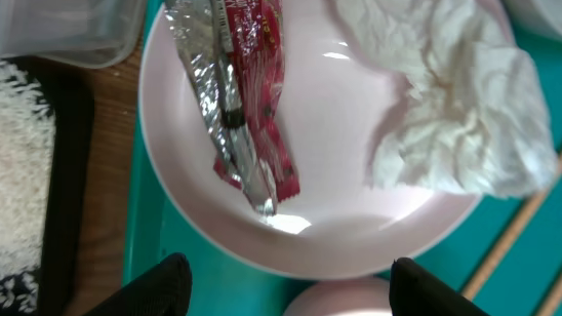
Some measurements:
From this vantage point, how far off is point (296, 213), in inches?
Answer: 7.9 in.
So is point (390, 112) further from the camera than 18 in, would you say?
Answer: No.
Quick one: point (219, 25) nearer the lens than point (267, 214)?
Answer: Yes.
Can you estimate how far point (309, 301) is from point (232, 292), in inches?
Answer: 2.4 in.
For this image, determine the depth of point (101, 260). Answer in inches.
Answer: 8.8 in.
